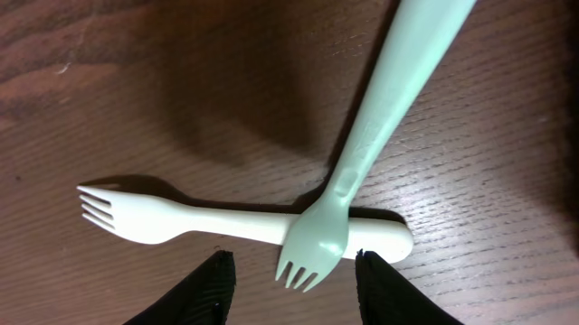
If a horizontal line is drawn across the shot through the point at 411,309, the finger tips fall above it.
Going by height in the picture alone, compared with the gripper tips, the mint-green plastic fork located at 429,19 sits higher.
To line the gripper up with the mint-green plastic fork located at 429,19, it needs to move 5 centimetres right.
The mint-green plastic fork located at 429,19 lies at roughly 10 centimetres from the camera.
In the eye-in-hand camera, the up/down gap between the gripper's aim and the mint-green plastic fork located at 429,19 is 7 centimetres up.
